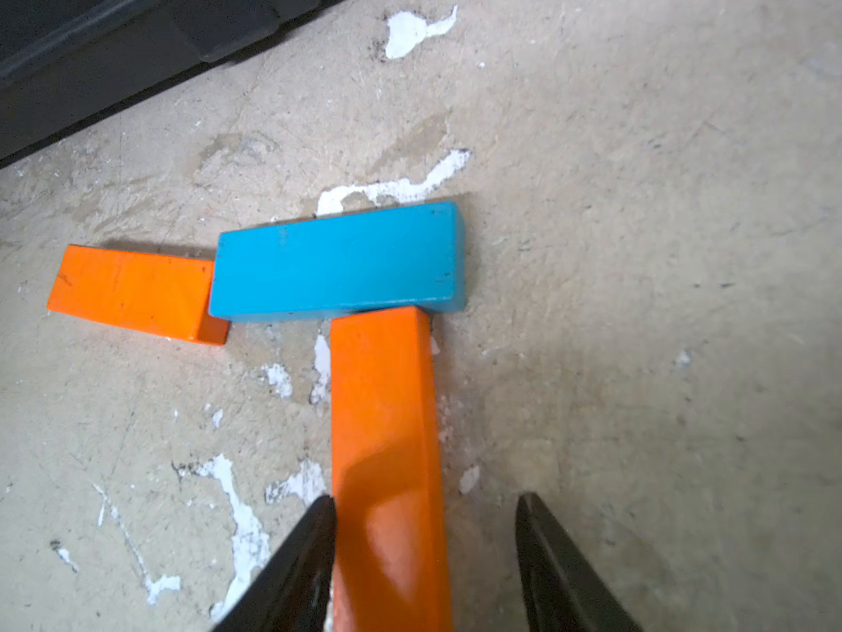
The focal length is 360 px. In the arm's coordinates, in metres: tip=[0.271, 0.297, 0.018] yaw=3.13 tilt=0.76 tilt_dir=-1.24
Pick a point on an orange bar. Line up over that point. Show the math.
Orange bar: at (385, 406)
Spot straight below the gripper: (425, 517)
Error right in the image ≈ -0.010 m
Error up in the image ≈ 0.026 m
Image right, in the arm's axes = (cos(yaw), sin(yaw)) = (cos(3.13), sin(3.13)) = (-1.000, 0.012)
Image up, in the arm's axes = (-sin(yaw), cos(yaw)) = (-0.012, -1.000)
Move = error right × image right + error up × image up = -0.010 × (-1.000, 0.012) + 0.026 × (-0.012, -1.000) = (0.010, -0.026) m
Goal = tip + move = (0.271, 0.297) + (0.010, -0.026) = (0.281, 0.271) m
Length of the move = √(0.010² + (-0.026)²) = 0.028 m
Lined up before moving (within 0.02 m)? 0.028 ≥ 0.02, so no
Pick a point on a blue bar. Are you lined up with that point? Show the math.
Blue bar: at (339, 264)
Spot straight below the gripper: (425, 517)
Error right in the image ≈ -0.028 m
Error up in the image ≈ 0.067 m
Image right, in the arm's axes = (cos(yaw), sin(yaw)) = (cos(3.13), sin(3.13)) = (-1.000, 0.012)
Image up, in the arm's axes = (-sin(yaw), cos(yaw)) = (-0.012, -1.000)
Move = error right × image right + error up × image up = -0.028 × (-1.000, 0.012) + 0.067 × (-0.012, -1.000) = (0.027, -0.067) m
Goal = tip + move = (0.271, 0.297) + (0.027, -0.067) = (0.298, 0.230) m
Length of the move = √(0.027² + (-0.067)²) = 0.072 m
Lined up (within 0.02 m)? 0.072 ≥ 0.02, so no
